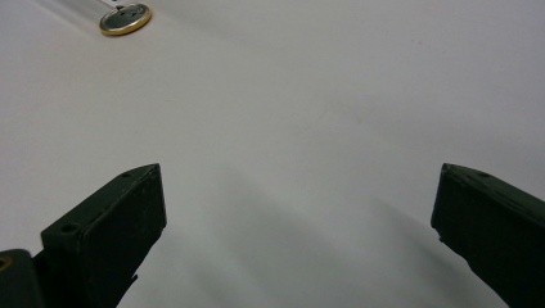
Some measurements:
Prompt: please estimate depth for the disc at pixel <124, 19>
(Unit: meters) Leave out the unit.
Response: 0.232

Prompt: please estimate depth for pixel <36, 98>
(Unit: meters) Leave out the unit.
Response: 0.193

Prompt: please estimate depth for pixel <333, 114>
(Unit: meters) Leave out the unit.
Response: 0.151

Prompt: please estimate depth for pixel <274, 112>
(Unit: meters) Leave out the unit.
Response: 0.157

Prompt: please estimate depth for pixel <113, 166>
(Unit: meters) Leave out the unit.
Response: 0.150

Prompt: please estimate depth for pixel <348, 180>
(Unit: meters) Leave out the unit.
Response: 0.128

